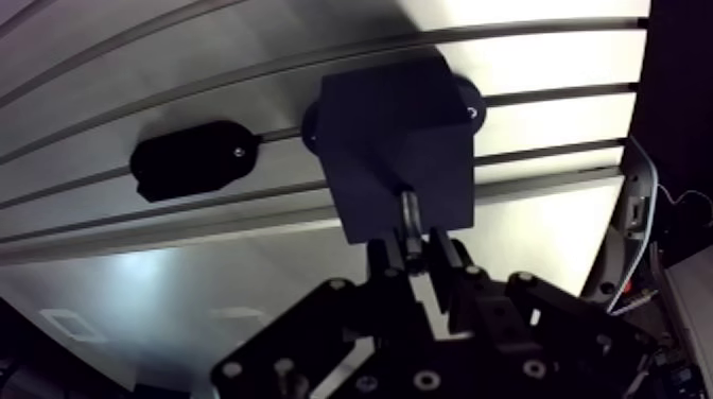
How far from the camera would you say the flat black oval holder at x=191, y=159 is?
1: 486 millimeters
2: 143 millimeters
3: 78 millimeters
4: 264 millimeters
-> 4: 264 millimeters
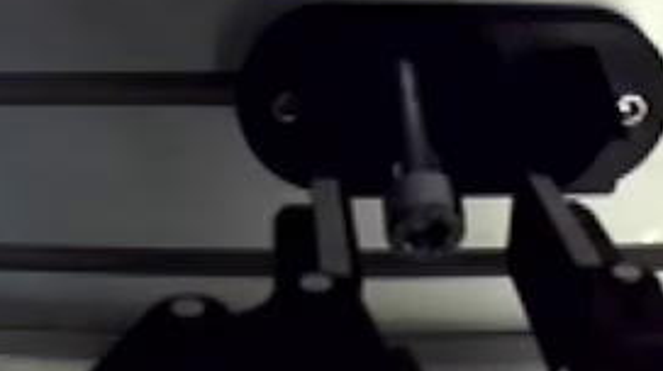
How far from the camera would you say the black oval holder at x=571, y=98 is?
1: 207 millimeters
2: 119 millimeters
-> 1: 207 millimeters
